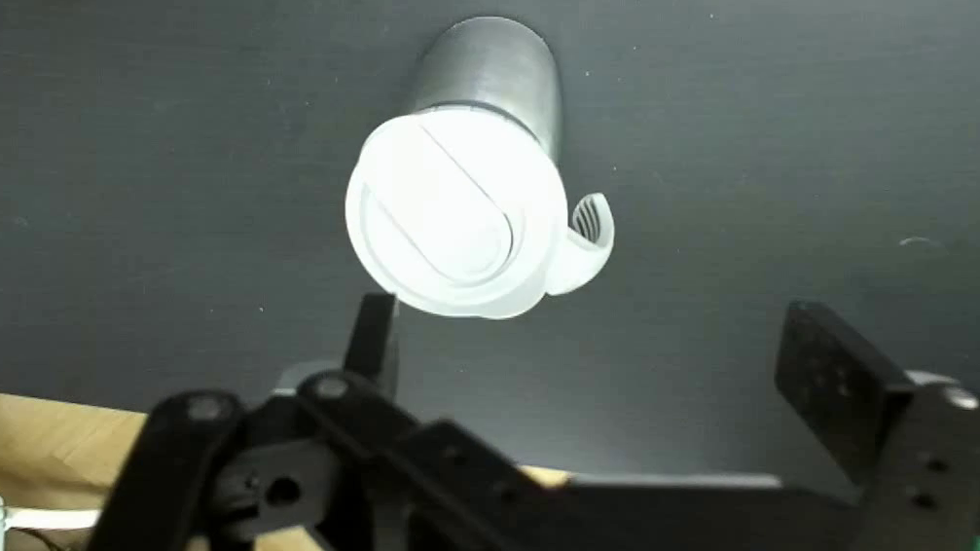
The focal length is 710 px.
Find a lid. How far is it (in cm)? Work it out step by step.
Pixel: (456, 199)
Edge pixels: (351, 175), (556, 243)
Size in pixels = √((556 − 351)² + (243 − 175)²) = 216 px
Physical size ≈ 8.4 cm
Distance = focal length × physical size ÷ size in pixels = 710 × 8.4 ÷ 216 = 27.6 cm
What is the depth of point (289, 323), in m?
0.600
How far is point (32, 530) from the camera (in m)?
1.661
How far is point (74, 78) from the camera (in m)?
0.523
